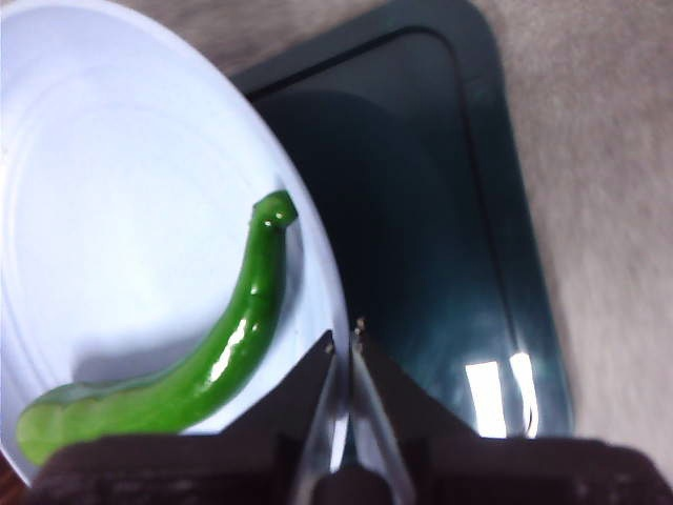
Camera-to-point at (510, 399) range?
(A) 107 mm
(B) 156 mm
B
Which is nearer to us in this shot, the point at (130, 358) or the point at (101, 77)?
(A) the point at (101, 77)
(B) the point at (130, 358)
A
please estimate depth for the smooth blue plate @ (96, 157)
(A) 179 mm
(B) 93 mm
A
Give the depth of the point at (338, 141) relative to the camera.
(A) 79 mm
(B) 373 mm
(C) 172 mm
C
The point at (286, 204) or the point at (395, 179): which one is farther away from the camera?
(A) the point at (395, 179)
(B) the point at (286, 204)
A
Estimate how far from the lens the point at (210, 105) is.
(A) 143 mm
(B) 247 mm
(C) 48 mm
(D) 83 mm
A
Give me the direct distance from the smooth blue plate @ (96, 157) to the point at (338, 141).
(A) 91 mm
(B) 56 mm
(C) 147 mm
A
